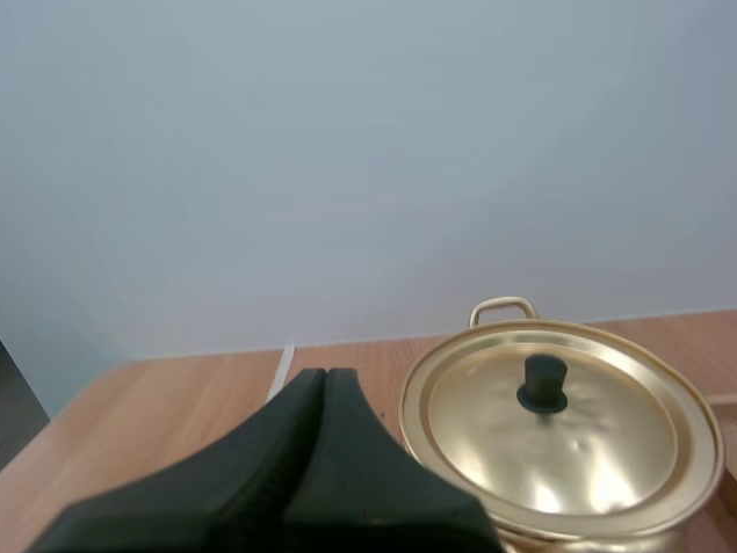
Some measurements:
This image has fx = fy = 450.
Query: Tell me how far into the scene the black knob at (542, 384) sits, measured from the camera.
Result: ~24.5 cm
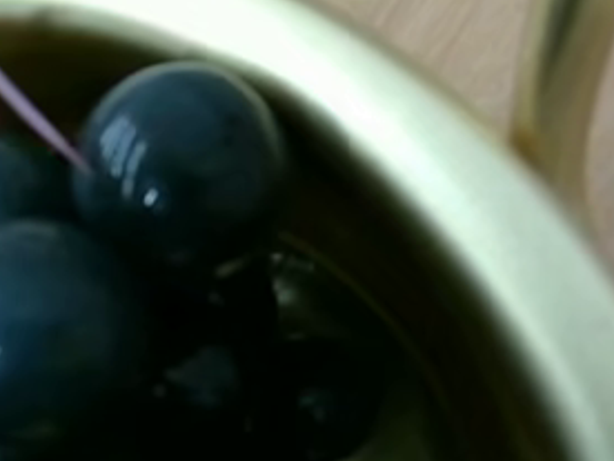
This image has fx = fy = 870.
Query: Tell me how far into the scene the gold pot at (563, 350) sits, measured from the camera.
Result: ~6.8 cm
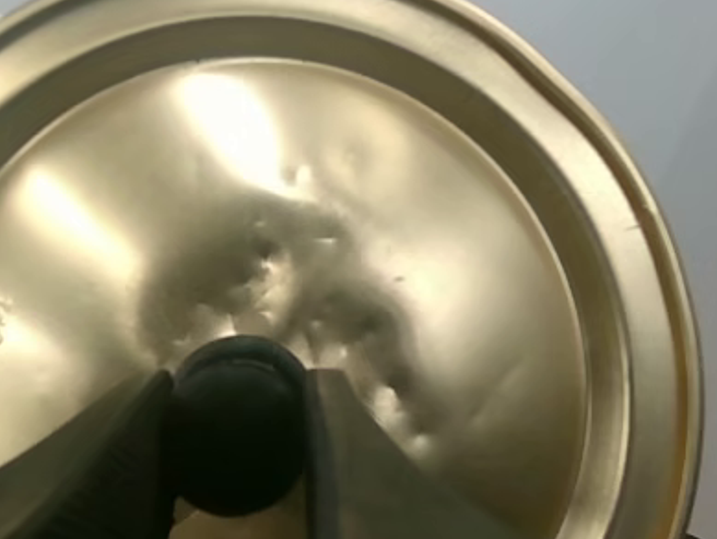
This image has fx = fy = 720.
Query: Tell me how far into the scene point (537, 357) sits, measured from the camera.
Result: ~15.2 cm
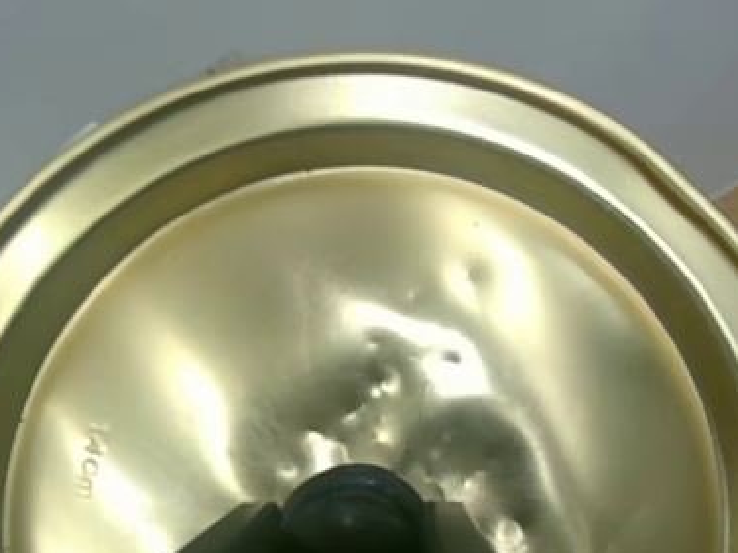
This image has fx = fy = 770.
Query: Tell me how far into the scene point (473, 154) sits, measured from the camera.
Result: ~14.7 cm
